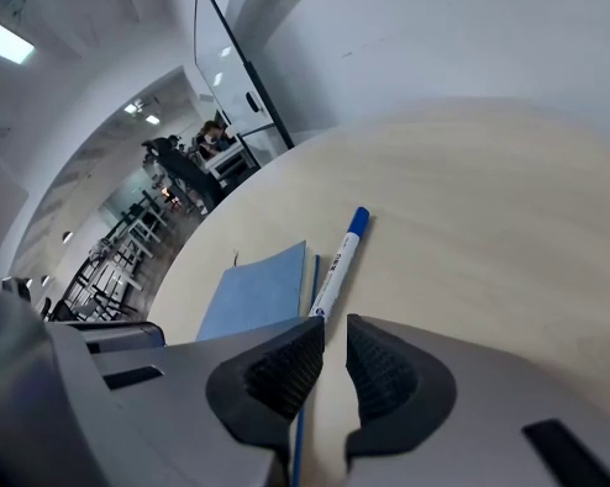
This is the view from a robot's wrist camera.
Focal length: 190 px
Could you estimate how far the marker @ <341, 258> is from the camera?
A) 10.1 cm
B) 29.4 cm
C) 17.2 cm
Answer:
C) 17.2 cm
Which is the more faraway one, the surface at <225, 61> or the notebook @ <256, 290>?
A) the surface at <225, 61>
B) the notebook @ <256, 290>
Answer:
A) the surface at <225, 61>
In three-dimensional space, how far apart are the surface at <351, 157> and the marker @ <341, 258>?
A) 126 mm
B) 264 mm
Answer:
B) 264 mm
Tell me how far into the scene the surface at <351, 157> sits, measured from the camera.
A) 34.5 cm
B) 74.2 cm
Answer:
A) 34.5 cm
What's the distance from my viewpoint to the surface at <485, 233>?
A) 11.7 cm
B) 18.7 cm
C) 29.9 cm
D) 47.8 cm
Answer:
A) 11.7 cm
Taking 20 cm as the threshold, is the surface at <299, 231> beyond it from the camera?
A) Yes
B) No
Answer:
A) Yes
